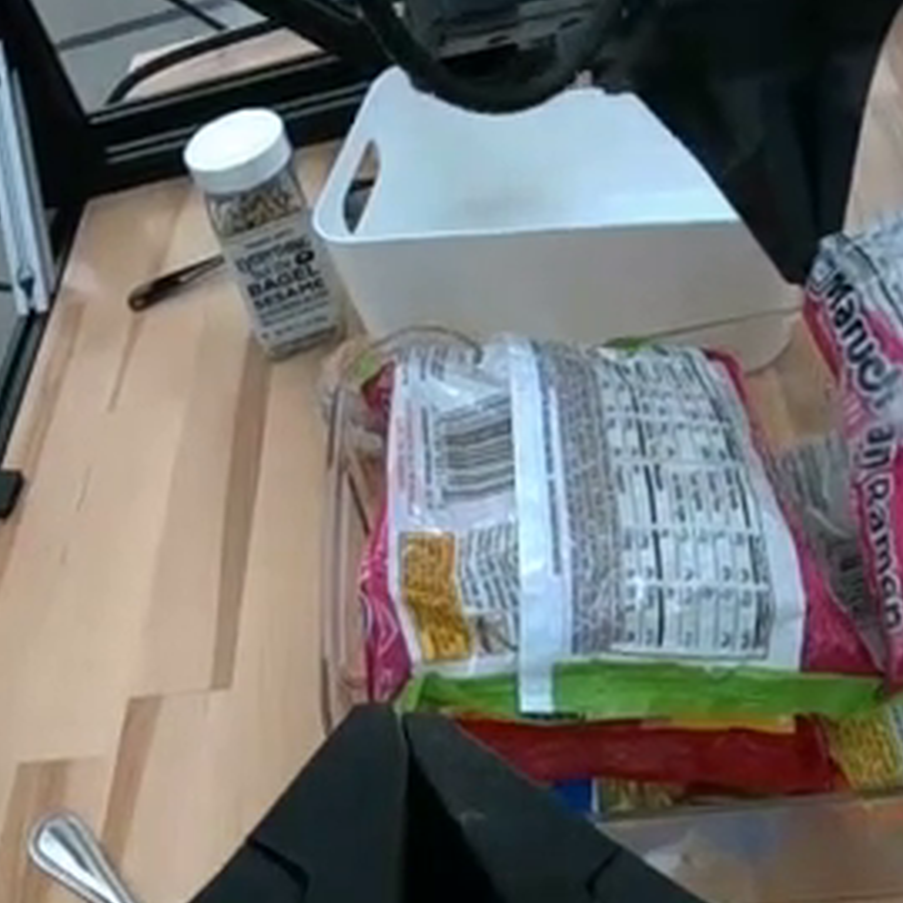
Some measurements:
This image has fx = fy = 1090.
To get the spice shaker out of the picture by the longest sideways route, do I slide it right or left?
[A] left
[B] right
B

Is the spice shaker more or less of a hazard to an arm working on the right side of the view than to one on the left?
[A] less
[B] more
A

